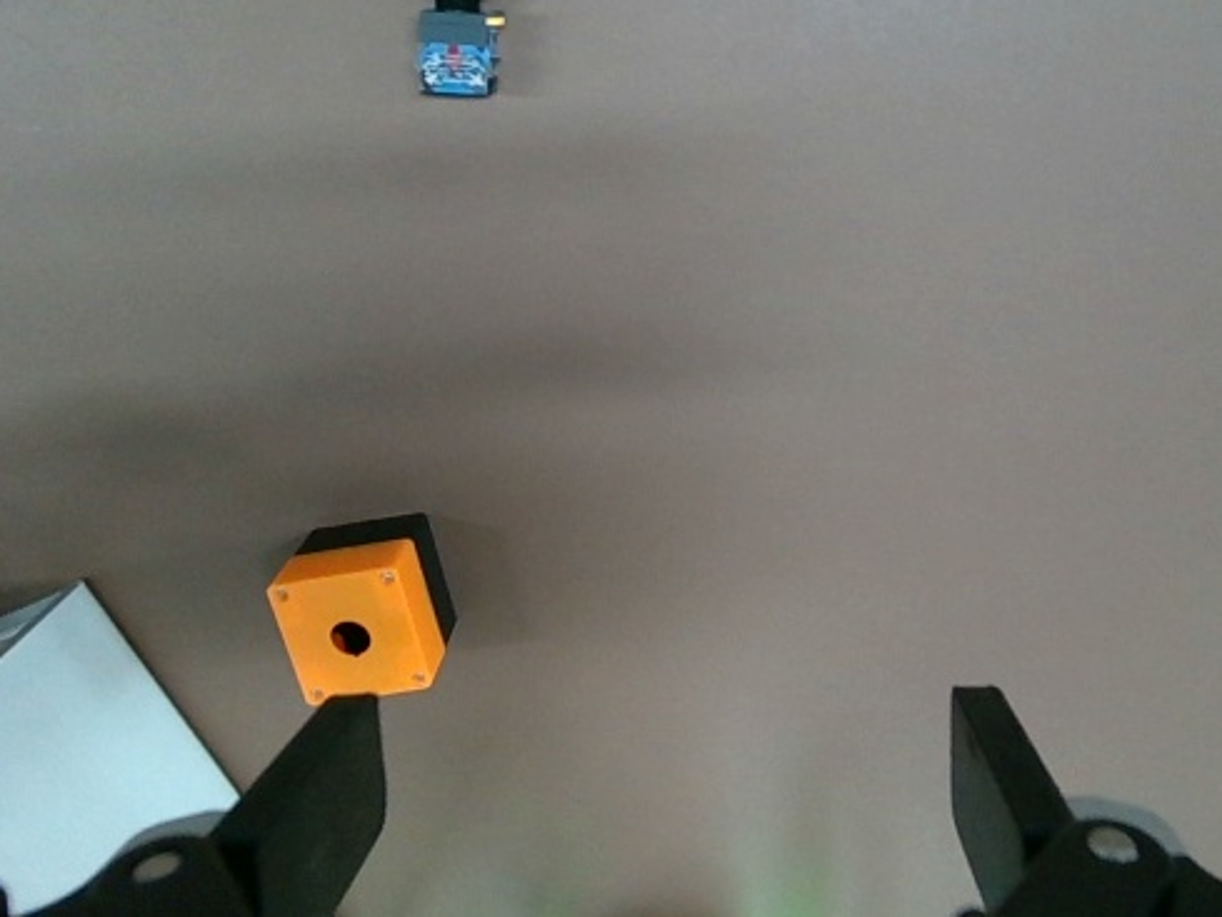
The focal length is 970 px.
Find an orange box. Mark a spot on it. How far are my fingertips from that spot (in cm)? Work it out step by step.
Where the fingertips would meet: at (666, 703), depth ~ 16.4 cm
Orange box: at (361, 603), depth ~ 51.7 cm
Forward = object depth - fingertip depth = 51.7 - 16.4 = 35.3 cm
Right of the fingertips ~ -18.7 cm
Down from the fingertips ~ 7.6 cm
Distance = sqrt(forward**2 + right**2 + down**2) = sqrt(35.3**2 + (-18.7)**2 + 7.6**2) = 40.7 cm
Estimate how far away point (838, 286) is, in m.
0.537
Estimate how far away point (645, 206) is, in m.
0.520
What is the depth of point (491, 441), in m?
0.559
